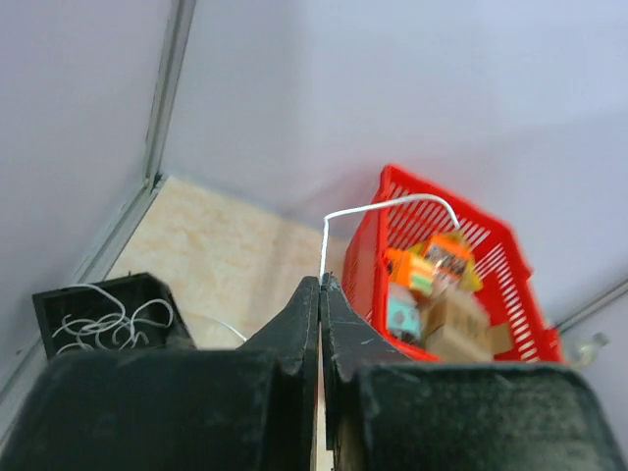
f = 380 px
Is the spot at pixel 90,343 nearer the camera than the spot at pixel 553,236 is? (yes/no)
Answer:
yes
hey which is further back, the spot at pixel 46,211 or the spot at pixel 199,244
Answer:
spot at pixel 199,244
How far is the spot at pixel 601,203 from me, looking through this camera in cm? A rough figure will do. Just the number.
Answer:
85
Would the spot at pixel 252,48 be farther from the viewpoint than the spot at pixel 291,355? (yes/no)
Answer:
yes
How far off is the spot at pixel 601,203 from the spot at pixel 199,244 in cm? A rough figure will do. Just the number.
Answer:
88
